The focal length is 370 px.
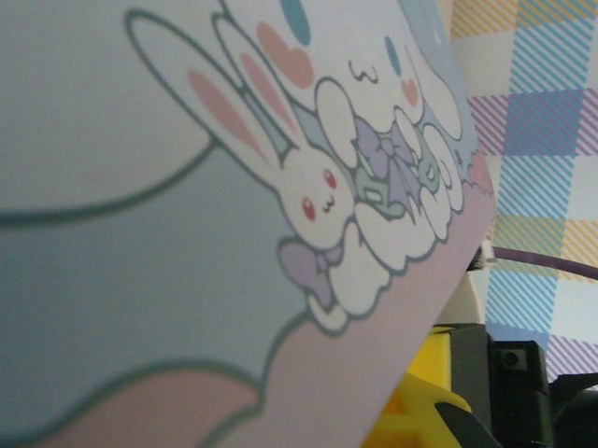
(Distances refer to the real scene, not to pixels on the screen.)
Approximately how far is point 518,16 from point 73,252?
2.144 ft

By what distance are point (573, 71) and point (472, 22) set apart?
154mm

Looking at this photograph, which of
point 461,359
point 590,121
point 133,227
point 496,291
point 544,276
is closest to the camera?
point 133,227

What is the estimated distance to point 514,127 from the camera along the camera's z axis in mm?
530

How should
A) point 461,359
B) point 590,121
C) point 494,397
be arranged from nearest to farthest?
point 461,359
point 494,397
point 590,121

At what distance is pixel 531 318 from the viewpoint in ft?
1.820

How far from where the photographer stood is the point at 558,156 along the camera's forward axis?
50.7 centimetres

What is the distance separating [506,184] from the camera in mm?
547

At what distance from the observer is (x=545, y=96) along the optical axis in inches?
19.90

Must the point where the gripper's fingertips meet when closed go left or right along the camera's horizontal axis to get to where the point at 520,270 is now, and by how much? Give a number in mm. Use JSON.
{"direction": "right", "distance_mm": 345}

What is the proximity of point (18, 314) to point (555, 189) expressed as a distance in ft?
2.058

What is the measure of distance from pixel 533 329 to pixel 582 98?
1.102 ft

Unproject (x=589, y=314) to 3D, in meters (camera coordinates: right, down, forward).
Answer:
(0.419, 0.126, 0.514)

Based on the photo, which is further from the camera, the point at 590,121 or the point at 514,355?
the point at 590,121

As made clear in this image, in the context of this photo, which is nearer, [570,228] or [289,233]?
[289,233]

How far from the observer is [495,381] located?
0.157m

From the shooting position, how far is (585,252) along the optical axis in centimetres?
50.7

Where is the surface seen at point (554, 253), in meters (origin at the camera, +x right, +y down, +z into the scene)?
(0.378, 0.041, 0.526)

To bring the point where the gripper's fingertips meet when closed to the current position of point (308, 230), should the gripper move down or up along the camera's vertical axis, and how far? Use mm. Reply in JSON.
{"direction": "up", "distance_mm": 35}

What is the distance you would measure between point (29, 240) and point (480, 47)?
0.647m

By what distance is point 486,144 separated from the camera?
0.554m

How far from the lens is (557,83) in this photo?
0.496 meters

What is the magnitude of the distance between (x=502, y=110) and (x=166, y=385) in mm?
623

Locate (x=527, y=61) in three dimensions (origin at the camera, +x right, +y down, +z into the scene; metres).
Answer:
(0.329, -0.231, 0.510)

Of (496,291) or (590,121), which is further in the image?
(496,291)

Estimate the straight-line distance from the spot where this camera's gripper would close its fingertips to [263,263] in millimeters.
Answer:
57

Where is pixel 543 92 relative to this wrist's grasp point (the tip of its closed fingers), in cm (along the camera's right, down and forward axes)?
(34.7, -22.0, 41.3)
